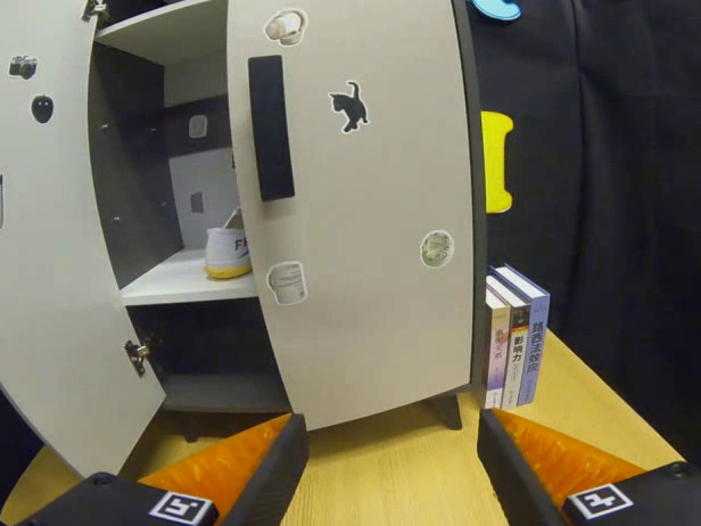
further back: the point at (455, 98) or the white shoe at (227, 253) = The white shoe at (227, 253)
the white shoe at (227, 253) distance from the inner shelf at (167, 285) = 117 millimeters
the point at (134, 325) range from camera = 469 millimeters
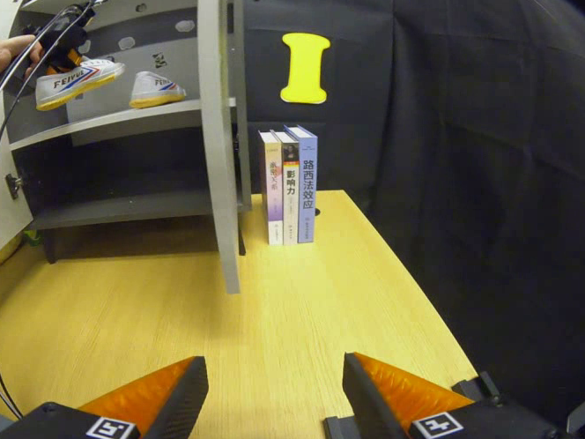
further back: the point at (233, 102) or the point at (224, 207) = The point at (233, 102)
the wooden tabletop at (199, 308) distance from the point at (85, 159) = 635 millimeters
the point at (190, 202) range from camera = 491 millimeters
